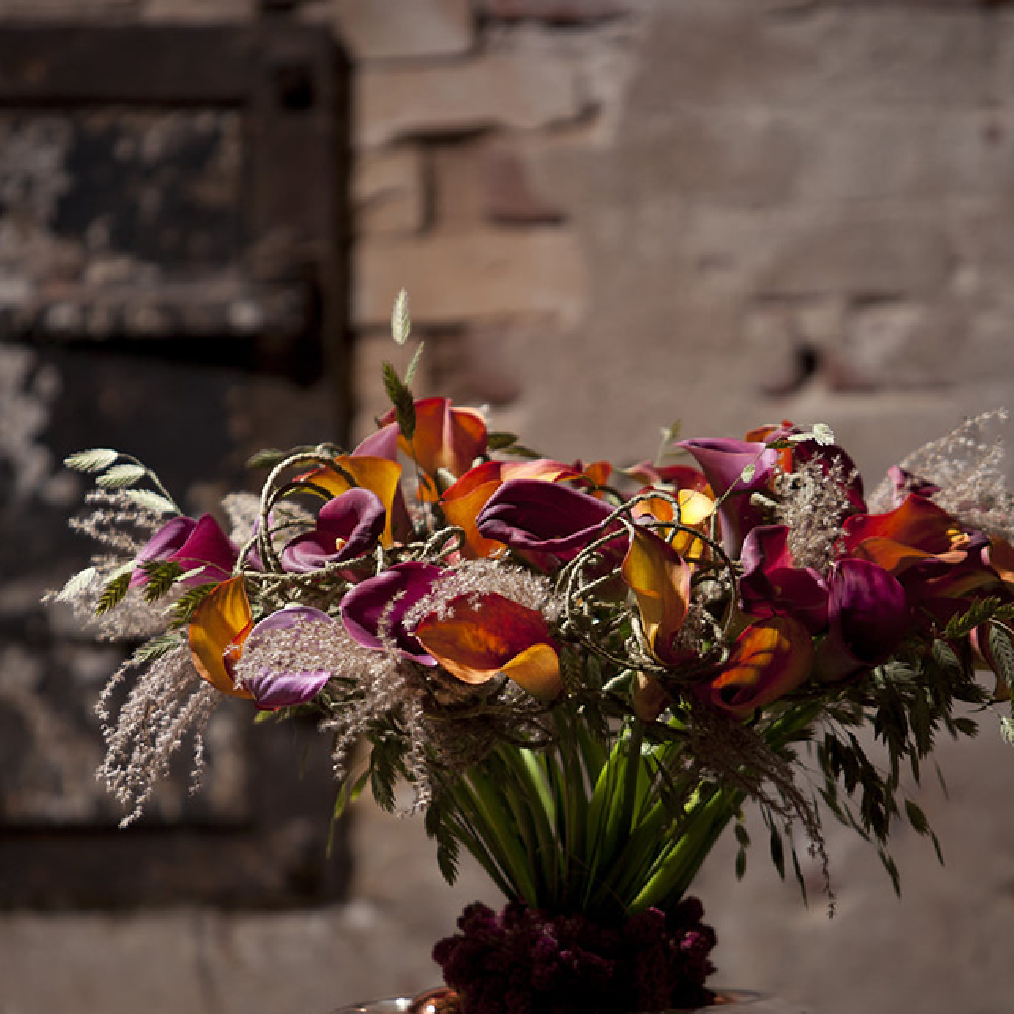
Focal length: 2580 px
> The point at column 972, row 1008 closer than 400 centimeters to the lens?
Yes
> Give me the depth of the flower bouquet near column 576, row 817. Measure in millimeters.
Around 1272 millimeters
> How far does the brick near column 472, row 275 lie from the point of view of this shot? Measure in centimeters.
Around 203.3 centimeters
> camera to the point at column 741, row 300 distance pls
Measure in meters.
Around 2.012 meters
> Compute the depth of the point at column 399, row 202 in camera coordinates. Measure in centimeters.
Around 204.2 centimeters
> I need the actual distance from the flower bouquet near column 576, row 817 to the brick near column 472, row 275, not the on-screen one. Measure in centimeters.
Around 85.9 centimeters
